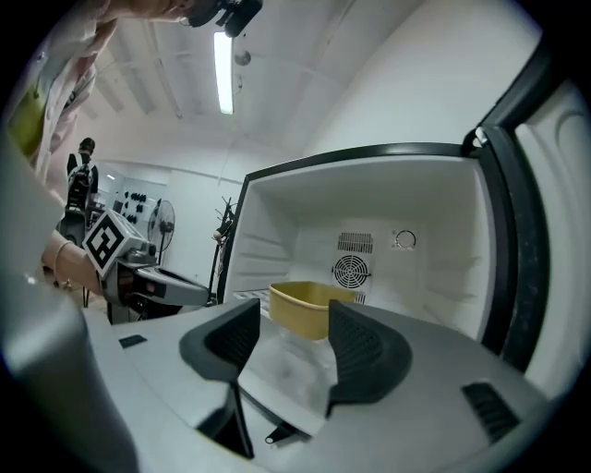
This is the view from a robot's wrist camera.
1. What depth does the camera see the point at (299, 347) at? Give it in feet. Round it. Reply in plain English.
The point at (299, 347) is at a depth of 1 ft.
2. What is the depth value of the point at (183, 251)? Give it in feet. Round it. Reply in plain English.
From the viewpoint of this photo, the point at (183, 251) is 6 ft away.
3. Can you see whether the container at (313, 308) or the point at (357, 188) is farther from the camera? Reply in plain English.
Of the container at (313, 308) and the point at (357, 188), the camera is farther from the point at (357, 188).
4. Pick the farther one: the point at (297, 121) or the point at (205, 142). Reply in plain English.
Of the point at (297, 121) and the point at (205, 142), the one farther from the camera is the point at (205, 142).
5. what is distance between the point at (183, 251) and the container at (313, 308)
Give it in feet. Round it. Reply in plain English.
The segment joining the point at (183, 251) and the container at (313, 308) has a length of 9 ft.
